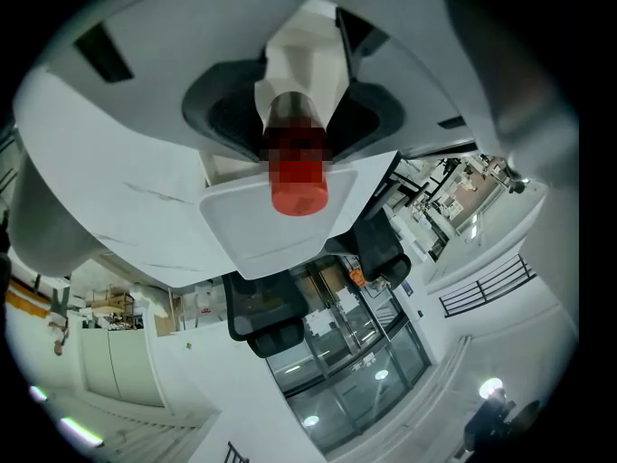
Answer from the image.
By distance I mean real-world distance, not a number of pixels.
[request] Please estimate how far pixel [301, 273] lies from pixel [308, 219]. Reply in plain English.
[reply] From pixel [301, 273] to pixel [308, 219] it is 10.3 feet.
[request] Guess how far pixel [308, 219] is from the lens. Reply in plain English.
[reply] Pixel [308, 219] sits 0.7 feet from the camera.
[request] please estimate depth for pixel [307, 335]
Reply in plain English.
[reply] Pixel [307, 335] is at a depth of 7.6 feet.
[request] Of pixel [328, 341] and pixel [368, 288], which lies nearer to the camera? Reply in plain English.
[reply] In the comparison between pixel [328, 341] and pixel [368, 288], the closer to the camera is pixel [328, 341].
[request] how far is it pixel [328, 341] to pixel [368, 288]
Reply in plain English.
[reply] In the real scene, pixel [328, 341] and pixel [368, 288] are separated by 4.8 feet, point to point.
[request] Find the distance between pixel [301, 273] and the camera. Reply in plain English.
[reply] The distance from the camera to pixel [301, 273] is 10.3 feet.
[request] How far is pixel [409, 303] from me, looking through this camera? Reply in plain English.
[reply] From the viewpoint of this photo, pixel [409, 303] is 8.4 feet away.
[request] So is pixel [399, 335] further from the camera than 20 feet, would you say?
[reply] No.
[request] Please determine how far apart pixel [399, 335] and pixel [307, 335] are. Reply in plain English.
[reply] The vector from pixel [399, 335] to pixel [307, 335] has a length of 8.0 feet.
